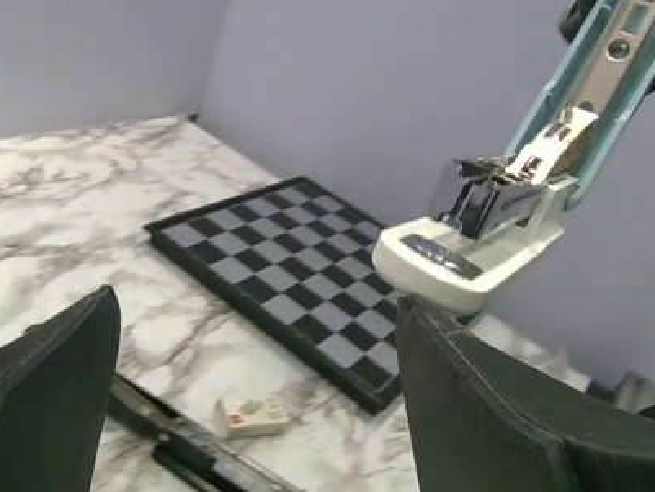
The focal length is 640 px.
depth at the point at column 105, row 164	32in
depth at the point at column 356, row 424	23in
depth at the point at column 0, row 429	3in
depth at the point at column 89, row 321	5in
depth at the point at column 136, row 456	18in
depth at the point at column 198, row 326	24in
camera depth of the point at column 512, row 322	34in
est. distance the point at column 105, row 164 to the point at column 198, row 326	12in
